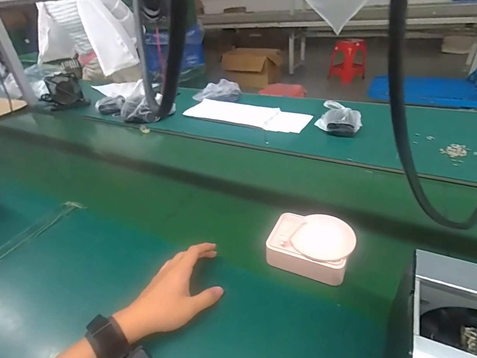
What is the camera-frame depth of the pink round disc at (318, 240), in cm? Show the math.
Edge pixels: (289, 238), (356, 237)
Real size across the view ≈ 11.0 cm
Size in the image = √((356 - 289)² + (238 - 237)²) = 67 px
Focal length ≈ 290 px
Distance = focal length · real size / size in the image = 290 · 11.0 / 67 = 47.6 cm
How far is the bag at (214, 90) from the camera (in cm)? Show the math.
Edge pixels: (192, 96), (239, 96)
Real size across the view ≈ 18.8 cm
Size in the image = 239 - 192 = 47 px
Distance = focal length · real size / size in the image = 290 · 18.8 / 47 = 116.0 cm
